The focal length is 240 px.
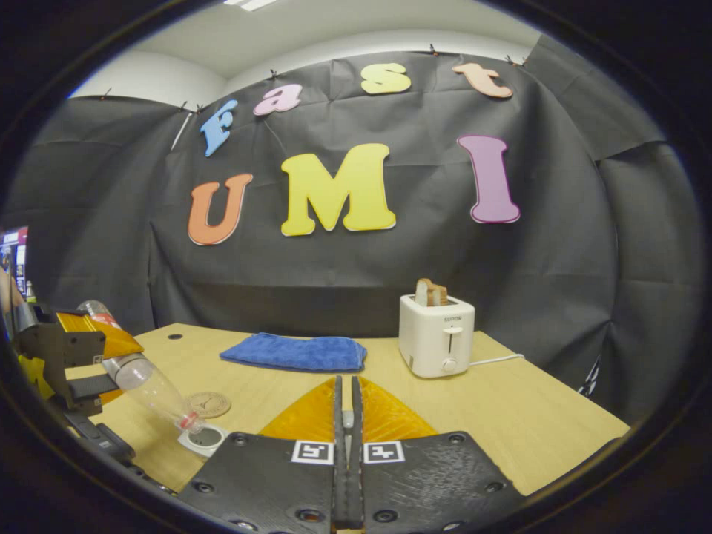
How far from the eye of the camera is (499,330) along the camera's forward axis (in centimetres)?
62.5

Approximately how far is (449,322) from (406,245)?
315 mm

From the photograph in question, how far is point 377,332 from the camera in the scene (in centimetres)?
73.7

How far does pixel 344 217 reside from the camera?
73.2cm

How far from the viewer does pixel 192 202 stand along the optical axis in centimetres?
91.4

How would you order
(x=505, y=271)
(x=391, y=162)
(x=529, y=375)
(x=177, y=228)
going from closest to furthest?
(x=529, y=375), (x=505, y=271), (x=391, y=162), (x=177, y=228)

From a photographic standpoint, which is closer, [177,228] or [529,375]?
[529,375]

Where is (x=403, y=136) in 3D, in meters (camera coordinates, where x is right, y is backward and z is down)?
(0.157, -0.683, -0.486)

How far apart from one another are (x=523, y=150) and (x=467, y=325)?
66.0cm

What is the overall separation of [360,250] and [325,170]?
13.02 inches

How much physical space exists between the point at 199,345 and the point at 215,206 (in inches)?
24.93

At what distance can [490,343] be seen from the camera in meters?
0.590

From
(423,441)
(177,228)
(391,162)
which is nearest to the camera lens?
(423,441)

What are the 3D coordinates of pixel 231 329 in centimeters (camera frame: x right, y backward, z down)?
(-50.0, -85.8, 27.5)

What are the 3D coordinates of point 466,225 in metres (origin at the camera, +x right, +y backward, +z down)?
(0.307, -0.625, -0.136)

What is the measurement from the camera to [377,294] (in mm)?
708

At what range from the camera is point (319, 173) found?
2.486 feet

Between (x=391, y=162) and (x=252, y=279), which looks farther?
(x=252, y=279)

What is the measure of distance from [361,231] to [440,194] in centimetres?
26.1

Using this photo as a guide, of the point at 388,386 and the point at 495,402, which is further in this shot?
the point at 388,386

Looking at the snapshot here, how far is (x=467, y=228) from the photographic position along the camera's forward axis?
624 millimetres

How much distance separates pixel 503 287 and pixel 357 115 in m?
0.814

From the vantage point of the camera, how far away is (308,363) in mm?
511
